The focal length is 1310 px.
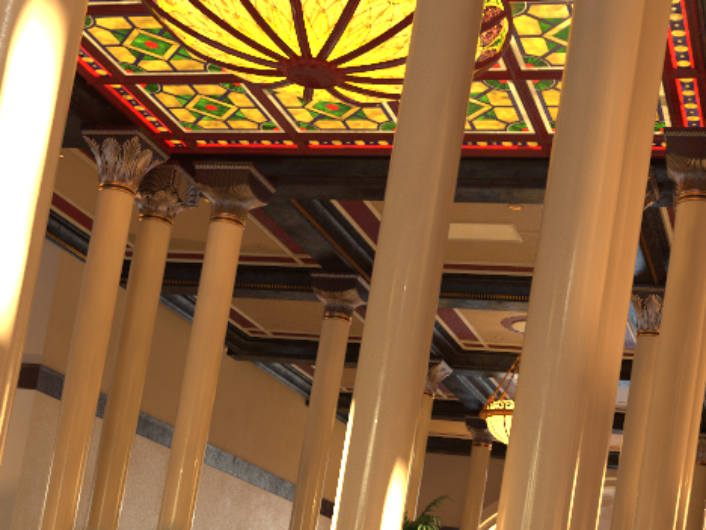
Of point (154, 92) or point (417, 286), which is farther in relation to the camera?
point (154, 92)

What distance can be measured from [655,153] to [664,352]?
239cm

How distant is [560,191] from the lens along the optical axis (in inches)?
256

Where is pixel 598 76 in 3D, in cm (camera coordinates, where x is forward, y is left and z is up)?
(661, -117, 88)

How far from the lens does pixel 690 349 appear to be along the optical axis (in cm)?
1087

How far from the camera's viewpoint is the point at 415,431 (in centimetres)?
649

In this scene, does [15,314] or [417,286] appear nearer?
[15,314]

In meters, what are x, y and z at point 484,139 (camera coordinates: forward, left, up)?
(12.81, -1.22, 1.13)

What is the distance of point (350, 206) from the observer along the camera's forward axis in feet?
50.2

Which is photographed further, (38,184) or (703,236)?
(703,236)

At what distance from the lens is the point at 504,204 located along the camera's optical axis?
14538 millimetres

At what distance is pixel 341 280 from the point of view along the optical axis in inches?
658

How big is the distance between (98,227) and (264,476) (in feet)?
38.2

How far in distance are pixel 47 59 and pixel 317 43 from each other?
274 inches

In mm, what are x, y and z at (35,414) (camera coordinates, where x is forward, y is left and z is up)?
(17047, 4108, -1931)

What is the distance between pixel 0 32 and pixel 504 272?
44.8 ft

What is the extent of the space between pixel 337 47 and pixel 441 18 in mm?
3412

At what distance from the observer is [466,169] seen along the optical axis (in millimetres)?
13377

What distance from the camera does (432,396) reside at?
66.9 feet

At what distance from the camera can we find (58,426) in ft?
41.3

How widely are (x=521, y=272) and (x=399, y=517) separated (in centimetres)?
1055

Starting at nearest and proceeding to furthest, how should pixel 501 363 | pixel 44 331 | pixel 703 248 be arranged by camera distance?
pixel 703 248 < pixel 44 331 < pixel 501 363

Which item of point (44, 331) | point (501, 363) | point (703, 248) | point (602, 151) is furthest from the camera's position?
point (501, 363)
